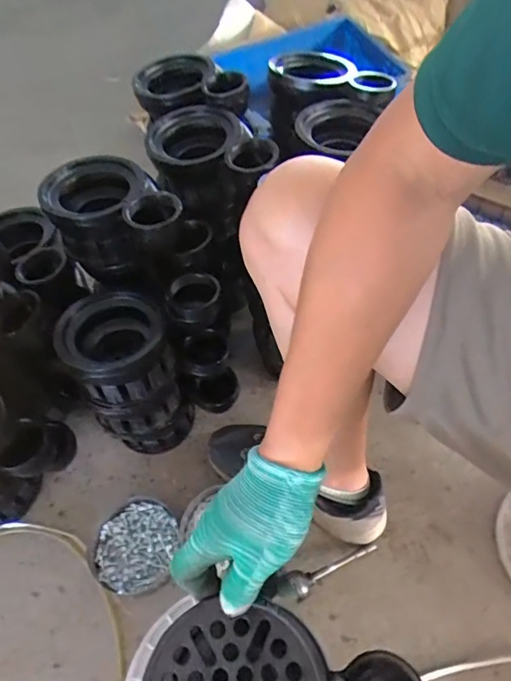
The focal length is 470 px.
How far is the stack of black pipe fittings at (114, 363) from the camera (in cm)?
73.7
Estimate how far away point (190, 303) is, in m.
0.637
